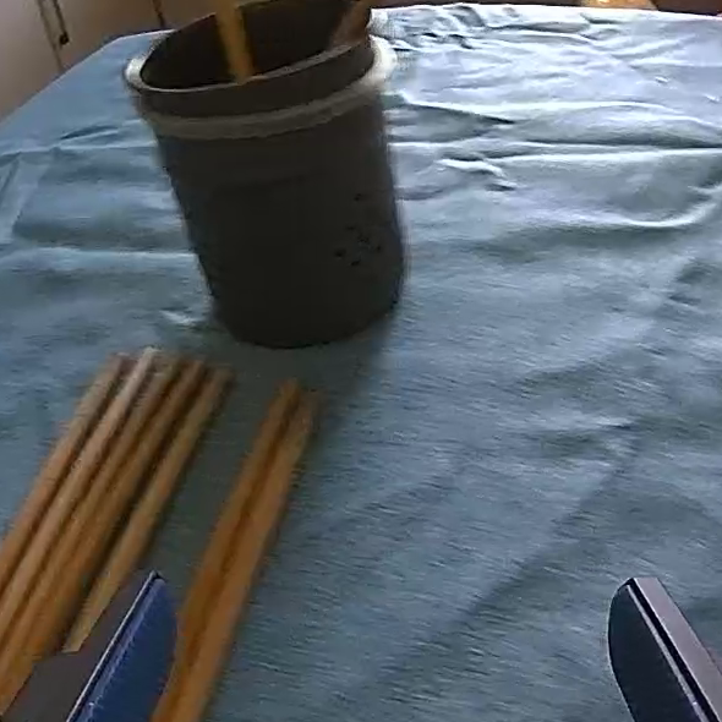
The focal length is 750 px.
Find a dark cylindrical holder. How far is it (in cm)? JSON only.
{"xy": [278, 160], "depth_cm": 20.9}
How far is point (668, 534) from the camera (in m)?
0.188
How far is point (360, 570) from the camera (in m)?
0.195
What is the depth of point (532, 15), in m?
0.475
